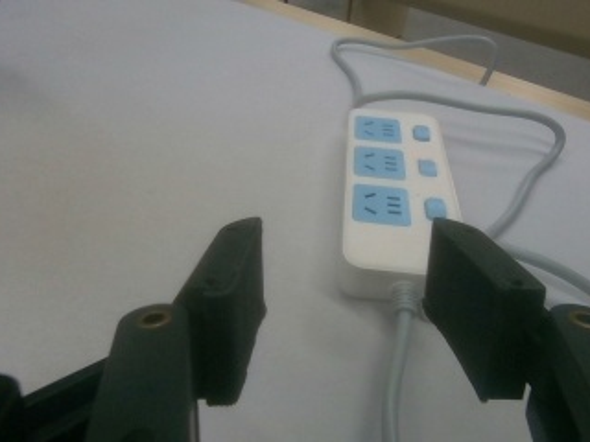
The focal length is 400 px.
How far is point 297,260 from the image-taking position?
9.63 inches

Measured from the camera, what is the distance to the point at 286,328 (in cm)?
21.2

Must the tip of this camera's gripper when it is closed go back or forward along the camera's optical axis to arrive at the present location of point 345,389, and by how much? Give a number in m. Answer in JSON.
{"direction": "forward", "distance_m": 0.079}

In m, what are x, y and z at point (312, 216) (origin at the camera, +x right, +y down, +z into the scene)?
(0.012, -0.003, 0.272)

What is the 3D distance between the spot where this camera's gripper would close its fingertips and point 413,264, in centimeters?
11.0

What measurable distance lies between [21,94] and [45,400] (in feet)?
1.288

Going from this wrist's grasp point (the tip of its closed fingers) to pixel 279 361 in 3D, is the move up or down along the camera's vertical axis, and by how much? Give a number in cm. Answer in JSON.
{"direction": "down", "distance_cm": 6.4}

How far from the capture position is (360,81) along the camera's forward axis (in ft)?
1.352

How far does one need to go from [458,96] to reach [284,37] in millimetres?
218

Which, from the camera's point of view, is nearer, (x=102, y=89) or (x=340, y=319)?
(x=340, y=319)

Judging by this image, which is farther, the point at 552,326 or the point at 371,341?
the point at 371,341

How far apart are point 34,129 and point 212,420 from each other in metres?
0.282

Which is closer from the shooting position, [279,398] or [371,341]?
[279,398]

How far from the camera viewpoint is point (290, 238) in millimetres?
257

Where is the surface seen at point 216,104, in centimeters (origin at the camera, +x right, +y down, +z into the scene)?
(-7.1, -10.7, 36.9)

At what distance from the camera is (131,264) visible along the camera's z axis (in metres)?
0.238

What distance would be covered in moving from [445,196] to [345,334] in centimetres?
10.8

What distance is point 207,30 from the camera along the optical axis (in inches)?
19.12

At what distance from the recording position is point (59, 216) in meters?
0.264

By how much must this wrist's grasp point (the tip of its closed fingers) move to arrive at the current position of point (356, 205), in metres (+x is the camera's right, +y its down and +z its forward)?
(0.024, -0.016, 0.126)

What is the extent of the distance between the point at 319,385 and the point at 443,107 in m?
0.299

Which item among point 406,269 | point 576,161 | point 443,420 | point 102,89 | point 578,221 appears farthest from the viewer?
point 102,89

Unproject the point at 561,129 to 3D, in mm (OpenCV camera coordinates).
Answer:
(243, -83, 353)

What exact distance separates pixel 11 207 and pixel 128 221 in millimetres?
78

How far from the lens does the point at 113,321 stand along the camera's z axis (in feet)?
0.696

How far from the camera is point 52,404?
6.3cm

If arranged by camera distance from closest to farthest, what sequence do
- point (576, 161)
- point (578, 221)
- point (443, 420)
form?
point (443, 420) < point (578, 221) < point (576, 161)
